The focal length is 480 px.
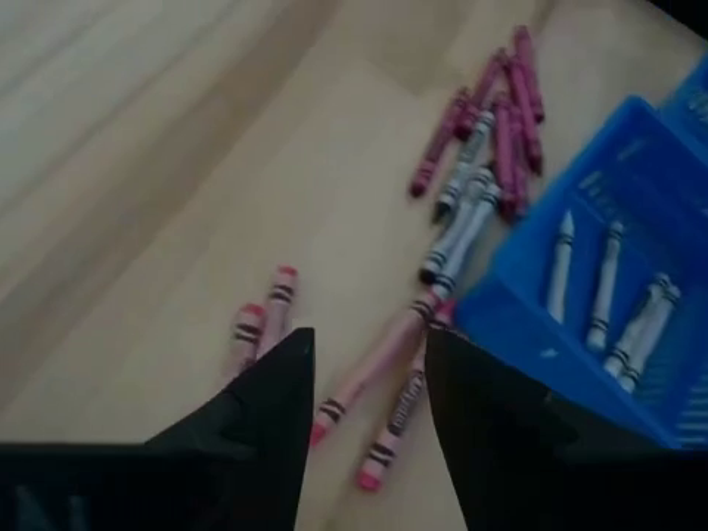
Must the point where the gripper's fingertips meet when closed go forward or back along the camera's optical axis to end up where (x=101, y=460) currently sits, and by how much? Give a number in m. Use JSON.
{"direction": "back", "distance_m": 0.077}

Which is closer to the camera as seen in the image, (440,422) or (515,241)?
(440,422)

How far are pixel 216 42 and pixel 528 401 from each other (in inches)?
9.42

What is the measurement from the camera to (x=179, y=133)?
21.4 centimetres

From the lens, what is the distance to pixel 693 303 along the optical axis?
0.262 meters

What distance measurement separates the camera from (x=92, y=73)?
8.31 inches

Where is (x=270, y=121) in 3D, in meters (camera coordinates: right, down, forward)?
(-0.041, -0.071, 0.234)

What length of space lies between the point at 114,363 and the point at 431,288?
0.444 feet

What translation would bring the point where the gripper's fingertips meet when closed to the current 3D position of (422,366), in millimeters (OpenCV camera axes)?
(24, 22, 91)

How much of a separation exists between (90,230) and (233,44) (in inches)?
4.99

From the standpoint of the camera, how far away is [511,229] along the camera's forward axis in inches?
10.21

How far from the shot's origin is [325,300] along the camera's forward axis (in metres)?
0.205

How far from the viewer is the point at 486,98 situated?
29.3cm

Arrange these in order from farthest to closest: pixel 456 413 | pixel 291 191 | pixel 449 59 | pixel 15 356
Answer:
pixel 449 59, pixel 291 191, pixel 15 356, pixel 456 413

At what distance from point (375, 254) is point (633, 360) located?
0.138 metres

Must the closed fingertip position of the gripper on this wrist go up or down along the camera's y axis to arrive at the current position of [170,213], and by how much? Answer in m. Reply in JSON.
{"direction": "up", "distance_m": 0.042}

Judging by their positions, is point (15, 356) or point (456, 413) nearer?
point (456, 413)

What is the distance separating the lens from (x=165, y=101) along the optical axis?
218mm

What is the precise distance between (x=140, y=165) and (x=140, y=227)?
3.0 centimetres

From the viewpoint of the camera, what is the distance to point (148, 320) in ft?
0.578

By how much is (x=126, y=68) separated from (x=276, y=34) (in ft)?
0.275

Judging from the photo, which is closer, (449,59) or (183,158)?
(183,158)

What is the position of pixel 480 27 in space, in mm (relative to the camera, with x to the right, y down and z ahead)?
(85, -161, 327)

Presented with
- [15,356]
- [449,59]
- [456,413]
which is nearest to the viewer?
[456,413]

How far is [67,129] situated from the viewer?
0.196m

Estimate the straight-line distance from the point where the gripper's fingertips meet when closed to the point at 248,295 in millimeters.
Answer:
97

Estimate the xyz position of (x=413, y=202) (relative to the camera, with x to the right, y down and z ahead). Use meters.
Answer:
(0.030, -0.032, 0.243)
